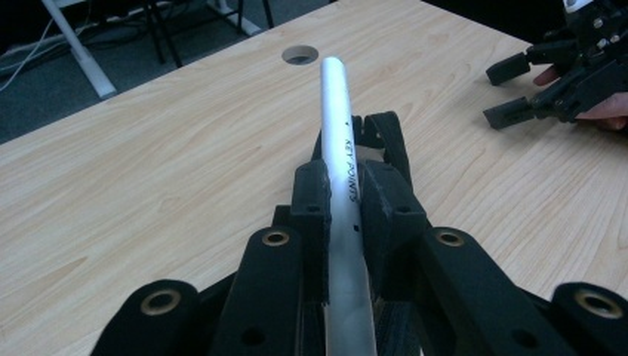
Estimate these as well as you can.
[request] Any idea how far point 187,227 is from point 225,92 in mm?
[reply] 185mm
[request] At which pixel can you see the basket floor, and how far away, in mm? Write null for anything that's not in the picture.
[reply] null
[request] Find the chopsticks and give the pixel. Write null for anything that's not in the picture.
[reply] null
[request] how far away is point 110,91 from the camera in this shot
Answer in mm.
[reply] 1354mm
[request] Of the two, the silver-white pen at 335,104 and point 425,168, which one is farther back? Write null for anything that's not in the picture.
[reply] point 425,168
